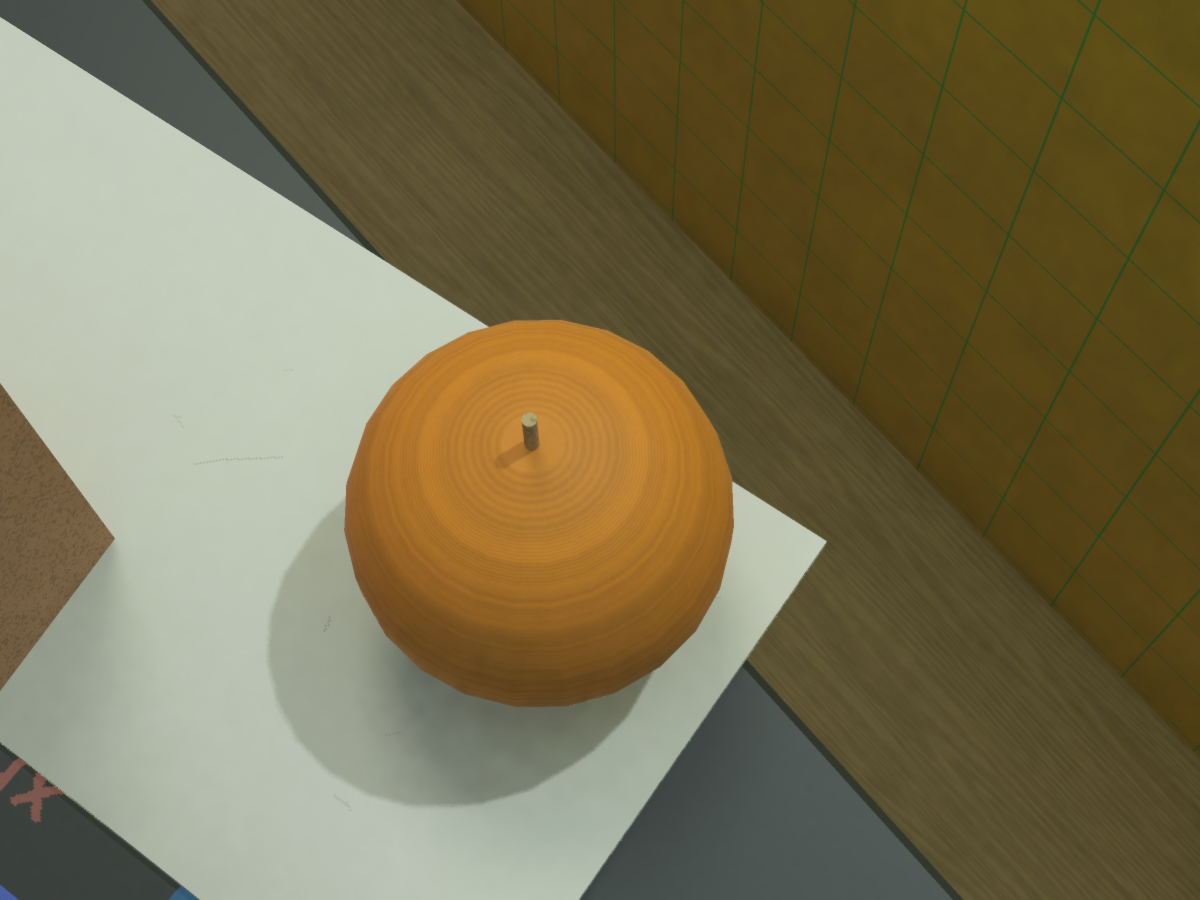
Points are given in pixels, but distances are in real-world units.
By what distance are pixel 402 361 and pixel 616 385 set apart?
0.082 m

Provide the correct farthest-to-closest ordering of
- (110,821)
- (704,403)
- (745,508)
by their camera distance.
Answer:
(704,403) → (745,508) → (110,821)

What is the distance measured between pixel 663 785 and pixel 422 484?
0.274ft

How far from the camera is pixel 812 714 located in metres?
1.057

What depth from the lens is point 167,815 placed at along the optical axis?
13.79 inches

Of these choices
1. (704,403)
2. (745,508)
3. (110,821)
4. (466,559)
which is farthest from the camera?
(704,403)

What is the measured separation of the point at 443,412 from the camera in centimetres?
31.4

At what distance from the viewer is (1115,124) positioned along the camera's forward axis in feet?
2.388

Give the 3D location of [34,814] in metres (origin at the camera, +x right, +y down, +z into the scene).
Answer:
(-0.086, 0.056, 0.285)

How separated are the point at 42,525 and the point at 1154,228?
0.533 meters

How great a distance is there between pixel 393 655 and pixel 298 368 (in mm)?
65

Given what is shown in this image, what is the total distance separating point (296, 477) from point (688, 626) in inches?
3.76

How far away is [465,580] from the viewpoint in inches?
12.10

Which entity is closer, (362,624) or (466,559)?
(466,559)

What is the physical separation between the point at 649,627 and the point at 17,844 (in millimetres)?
106

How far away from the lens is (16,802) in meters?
0.285

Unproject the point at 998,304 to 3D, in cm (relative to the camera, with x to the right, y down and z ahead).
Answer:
(19.2, -7.0, 89.9)

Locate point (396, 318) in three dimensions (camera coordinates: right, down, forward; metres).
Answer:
(-0.043, -0.027, 0.390)

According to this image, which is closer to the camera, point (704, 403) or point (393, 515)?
point (393, 515)

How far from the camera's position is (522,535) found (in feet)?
0.999

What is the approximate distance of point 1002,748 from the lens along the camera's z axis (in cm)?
104.8

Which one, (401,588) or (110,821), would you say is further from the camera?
(110,821)

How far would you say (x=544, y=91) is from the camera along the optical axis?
3.997 feet
